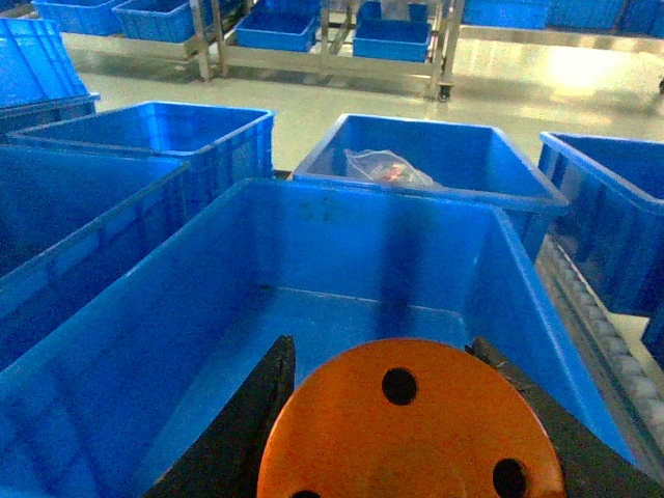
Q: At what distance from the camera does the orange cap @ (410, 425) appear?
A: It's about 6.1 cm away.
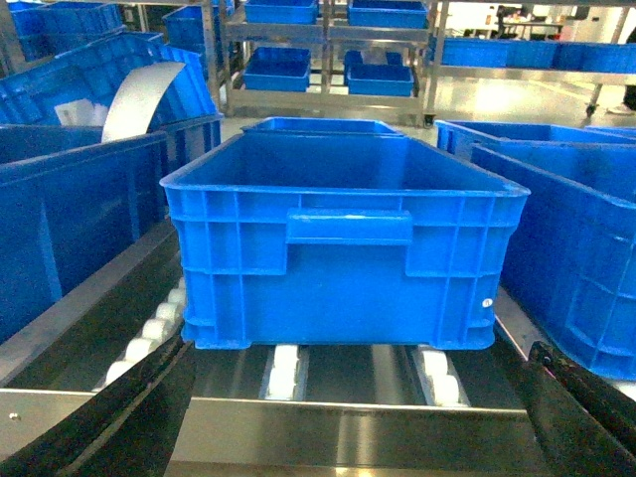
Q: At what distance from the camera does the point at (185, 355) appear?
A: It's about 9.5 cm away.
